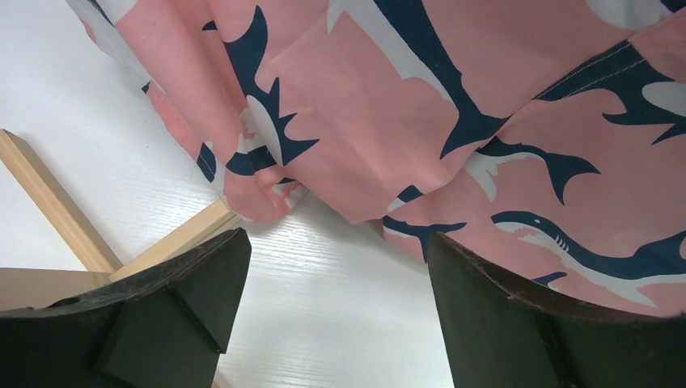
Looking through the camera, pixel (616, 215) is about 169 mm away.
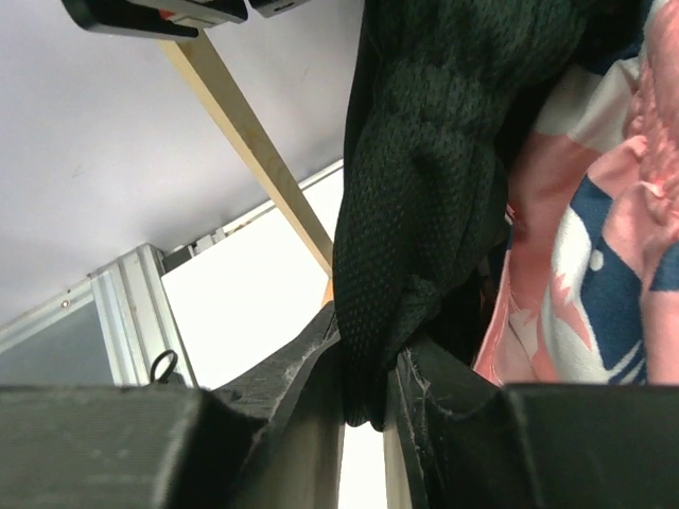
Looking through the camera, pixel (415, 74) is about 108 mm away.
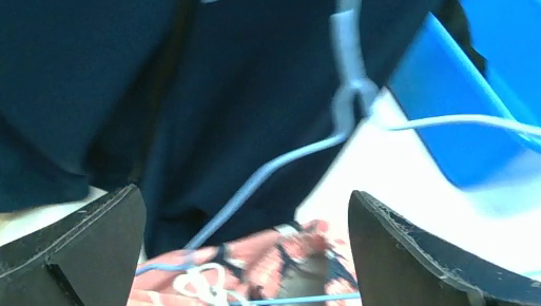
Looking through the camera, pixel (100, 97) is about 256 mm away.
